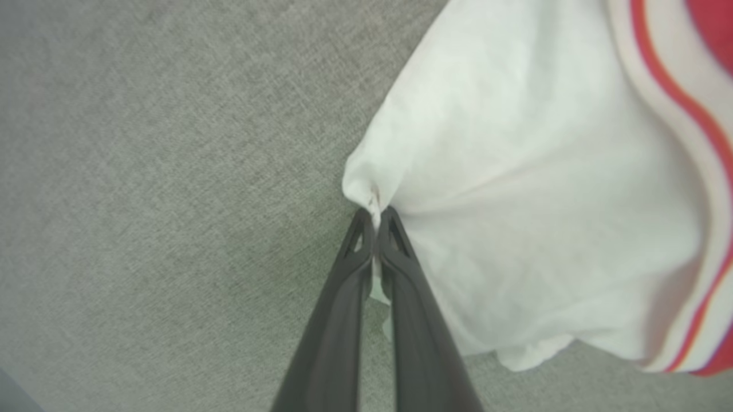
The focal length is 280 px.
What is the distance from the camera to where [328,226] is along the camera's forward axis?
0.09 meters

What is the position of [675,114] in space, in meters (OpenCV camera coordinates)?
(0.092, -0.024, 0.077)

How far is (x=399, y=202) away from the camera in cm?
9.1

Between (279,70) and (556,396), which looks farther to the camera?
(556,396)

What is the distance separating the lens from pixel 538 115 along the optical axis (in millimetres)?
82

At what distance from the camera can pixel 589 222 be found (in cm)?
9.0

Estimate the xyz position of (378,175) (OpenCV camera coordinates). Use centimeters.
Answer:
(0.4, -0.7, 8.7)

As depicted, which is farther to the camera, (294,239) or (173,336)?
(173,336)

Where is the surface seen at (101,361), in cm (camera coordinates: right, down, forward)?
(-13.0, 8.2, 12.9)

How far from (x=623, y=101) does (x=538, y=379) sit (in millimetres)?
101

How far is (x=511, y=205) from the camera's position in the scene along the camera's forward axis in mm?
90

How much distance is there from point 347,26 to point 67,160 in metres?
0.12

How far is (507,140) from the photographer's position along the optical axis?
3.32 inches

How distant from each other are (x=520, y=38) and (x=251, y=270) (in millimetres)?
115

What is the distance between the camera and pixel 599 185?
8.7cm

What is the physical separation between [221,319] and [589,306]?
13.7 cm

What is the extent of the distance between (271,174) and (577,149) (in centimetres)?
9.8

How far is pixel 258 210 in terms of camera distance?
0.10 m

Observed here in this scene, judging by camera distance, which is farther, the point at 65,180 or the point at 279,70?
the point at 65,180

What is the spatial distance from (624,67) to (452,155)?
5.6 cm

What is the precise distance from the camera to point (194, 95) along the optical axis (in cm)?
8.9
